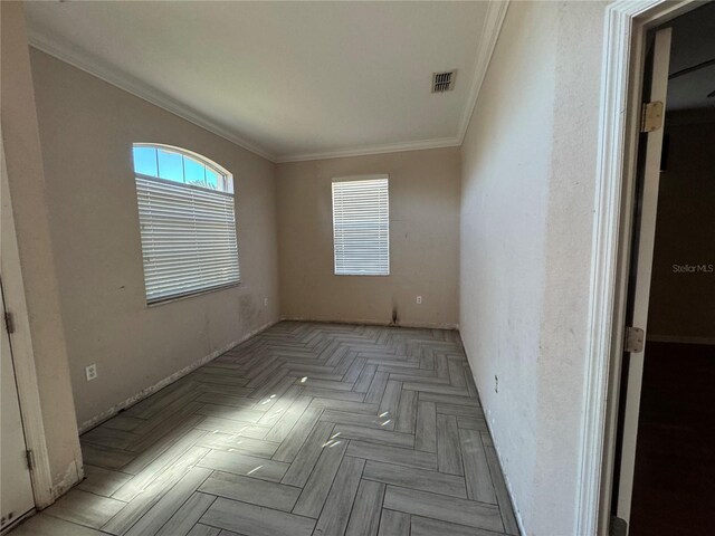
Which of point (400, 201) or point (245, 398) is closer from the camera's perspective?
point (245, 398)

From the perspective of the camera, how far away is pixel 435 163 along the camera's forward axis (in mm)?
3916

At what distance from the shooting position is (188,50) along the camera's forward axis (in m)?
1.91

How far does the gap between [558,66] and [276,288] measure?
4265mm

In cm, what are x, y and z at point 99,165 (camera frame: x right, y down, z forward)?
(-194, -77, 211)

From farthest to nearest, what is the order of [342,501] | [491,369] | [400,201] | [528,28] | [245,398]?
[400,201], [245,398], [491,369], [342,501], [528,28]

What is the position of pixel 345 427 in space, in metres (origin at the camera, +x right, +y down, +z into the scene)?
(-0.08, 1.15, 2.01)

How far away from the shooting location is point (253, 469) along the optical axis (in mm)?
1645

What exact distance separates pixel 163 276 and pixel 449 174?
362cm

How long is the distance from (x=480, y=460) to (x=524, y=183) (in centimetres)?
160

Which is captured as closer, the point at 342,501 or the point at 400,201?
the point at 342,501

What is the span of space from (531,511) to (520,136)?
1.63m

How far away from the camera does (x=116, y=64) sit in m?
2.06

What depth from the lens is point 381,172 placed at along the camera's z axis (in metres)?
4.11

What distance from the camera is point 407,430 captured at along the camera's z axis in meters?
1.96

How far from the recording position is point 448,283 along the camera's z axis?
4.02 metres

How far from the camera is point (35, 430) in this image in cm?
140

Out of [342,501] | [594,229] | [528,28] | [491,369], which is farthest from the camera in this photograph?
[491,369]

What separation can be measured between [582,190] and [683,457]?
1.92m

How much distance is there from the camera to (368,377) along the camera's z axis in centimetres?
271

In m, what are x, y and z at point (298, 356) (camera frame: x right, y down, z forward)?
(-0.68, 1.04, 3.25)

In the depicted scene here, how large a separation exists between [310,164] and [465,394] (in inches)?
147

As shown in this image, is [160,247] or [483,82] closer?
[483,82]
